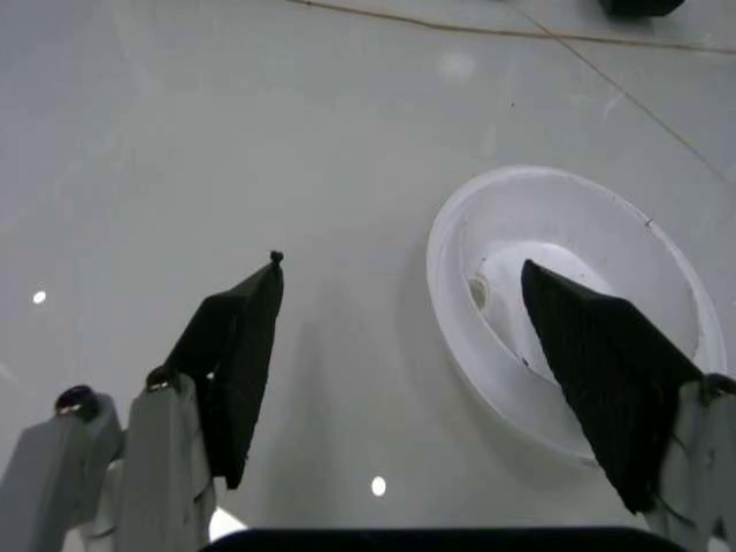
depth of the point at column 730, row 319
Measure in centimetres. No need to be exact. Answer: The depth is 14 centimetres.
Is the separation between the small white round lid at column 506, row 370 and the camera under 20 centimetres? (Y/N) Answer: Y
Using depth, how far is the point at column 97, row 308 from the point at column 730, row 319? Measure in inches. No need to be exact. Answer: Somewhere around 10 inches.
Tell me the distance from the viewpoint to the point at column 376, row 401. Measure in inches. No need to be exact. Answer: Looks like 5 inches.
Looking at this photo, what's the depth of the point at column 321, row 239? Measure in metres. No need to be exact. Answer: Maybe 0.16 metres.
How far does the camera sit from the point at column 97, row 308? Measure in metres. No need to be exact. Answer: Maybe 0.15 metres.
